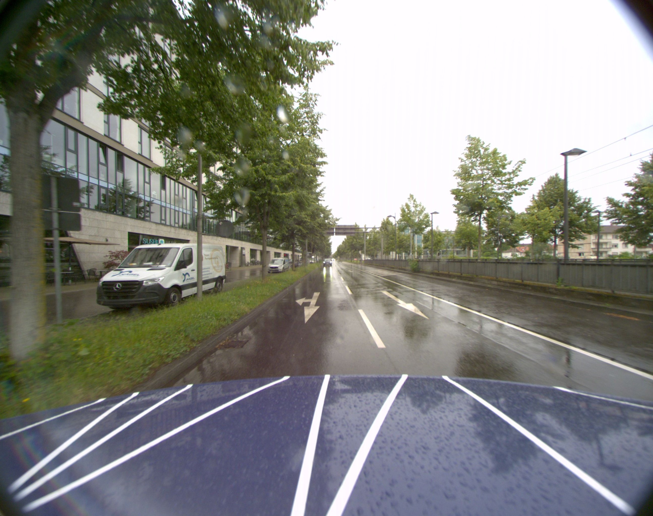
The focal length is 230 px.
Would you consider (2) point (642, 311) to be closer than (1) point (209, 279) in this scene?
Yes

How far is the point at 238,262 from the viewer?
41.7m

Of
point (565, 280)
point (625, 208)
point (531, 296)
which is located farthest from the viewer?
point (625, 208)

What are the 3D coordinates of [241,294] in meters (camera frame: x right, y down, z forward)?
(-3.47, 1.35, 9.23)

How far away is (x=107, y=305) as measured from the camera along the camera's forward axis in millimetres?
6583

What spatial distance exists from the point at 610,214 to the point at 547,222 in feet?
37.0

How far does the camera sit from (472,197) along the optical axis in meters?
11.3

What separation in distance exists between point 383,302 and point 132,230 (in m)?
21.8

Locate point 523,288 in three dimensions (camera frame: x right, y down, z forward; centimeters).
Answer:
(757, 107, 888)

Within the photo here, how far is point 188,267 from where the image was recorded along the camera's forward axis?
29.0 ft

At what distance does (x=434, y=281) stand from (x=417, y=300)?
23.7ft

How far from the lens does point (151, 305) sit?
6.84 metres

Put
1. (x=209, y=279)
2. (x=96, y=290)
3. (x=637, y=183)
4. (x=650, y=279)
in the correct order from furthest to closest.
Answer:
(x=637, y=183) → (x=209, y=279) → (x=96, y=290) → (x=650, y=279)

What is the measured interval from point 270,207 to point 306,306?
7199mm

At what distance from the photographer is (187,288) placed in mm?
8459

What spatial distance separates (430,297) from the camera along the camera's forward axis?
29.5 feet

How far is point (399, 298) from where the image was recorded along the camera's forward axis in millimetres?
8833

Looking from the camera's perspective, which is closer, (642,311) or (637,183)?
(642,311)

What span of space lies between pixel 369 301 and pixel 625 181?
31.8 m

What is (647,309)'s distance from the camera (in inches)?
212

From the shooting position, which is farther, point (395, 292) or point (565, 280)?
point (395, 292)

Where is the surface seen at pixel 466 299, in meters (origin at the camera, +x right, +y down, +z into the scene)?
(7.77, 2.18, 12.84)

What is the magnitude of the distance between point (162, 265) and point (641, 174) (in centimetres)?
3981
